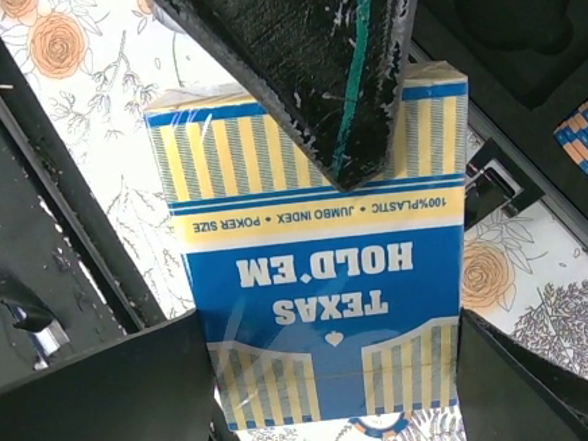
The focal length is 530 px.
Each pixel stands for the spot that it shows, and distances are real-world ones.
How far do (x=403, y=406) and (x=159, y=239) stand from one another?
232 mm

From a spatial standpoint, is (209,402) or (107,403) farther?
(209,402)

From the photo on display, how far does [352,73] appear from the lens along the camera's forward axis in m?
0.088

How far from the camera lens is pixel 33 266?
0.359m

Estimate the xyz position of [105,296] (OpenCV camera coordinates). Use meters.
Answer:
(-0.120, 0.049, 0.349)

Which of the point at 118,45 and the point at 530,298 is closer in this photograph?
the point at 530,298

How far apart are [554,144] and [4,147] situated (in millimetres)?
330

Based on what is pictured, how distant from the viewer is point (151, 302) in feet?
1.126

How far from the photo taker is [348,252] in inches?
4.77

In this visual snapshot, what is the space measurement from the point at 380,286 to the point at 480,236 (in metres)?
0.184

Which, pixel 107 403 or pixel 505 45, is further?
pixel 505 45

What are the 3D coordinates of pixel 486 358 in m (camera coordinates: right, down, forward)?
(0.041, 0.029, 0.107)

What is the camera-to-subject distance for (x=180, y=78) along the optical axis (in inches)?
12.94

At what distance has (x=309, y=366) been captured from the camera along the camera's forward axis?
133 mm

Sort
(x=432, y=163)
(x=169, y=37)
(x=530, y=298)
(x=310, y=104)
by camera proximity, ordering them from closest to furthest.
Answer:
(x=310, y=104), (x=432, y=163), (x=530, y=298), (x=169, y=37)

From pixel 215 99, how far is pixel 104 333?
27.8 centimetres

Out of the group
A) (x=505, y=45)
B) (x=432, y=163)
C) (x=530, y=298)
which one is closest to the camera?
(x=432, y=163)

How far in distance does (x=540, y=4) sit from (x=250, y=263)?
0.671ft

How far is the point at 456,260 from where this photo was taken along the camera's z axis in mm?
122

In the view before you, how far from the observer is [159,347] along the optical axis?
0.105m

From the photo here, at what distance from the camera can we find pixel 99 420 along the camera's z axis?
7.3 cm

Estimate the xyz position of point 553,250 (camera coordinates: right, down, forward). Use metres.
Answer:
(0.143, 0.016, 0.278)

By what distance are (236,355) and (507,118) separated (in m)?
0.169
